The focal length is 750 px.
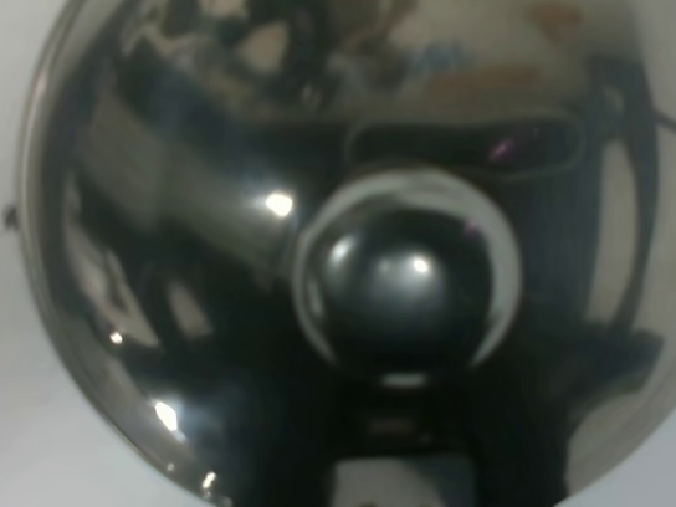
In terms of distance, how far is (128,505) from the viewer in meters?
0.35

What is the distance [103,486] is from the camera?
0.33 meters

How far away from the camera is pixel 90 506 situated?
33.5cm

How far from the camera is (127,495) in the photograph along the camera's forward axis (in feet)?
1.13

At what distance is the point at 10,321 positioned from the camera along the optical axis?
0.23 metres

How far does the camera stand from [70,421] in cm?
28.3

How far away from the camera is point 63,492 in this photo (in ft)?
1.04

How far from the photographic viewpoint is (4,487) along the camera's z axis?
0.966 ft

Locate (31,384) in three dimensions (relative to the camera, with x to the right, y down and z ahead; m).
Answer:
(-0.102, 0.044, 0.258)

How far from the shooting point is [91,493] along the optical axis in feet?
1.07
